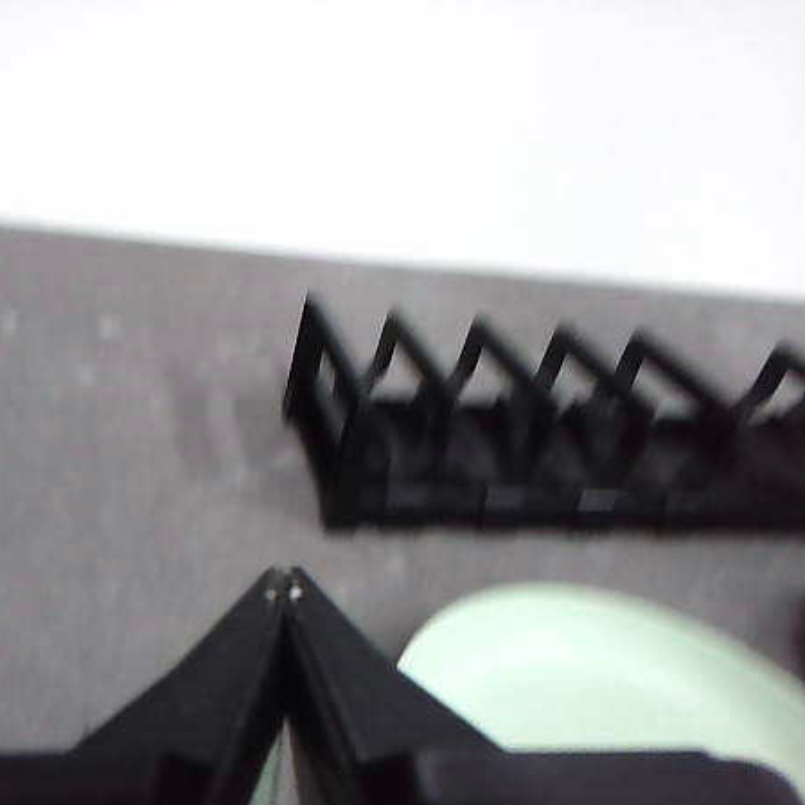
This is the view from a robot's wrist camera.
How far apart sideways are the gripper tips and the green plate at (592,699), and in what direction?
right 0.127 meters
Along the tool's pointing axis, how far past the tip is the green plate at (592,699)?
0.163 meters
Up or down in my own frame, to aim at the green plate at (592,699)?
down
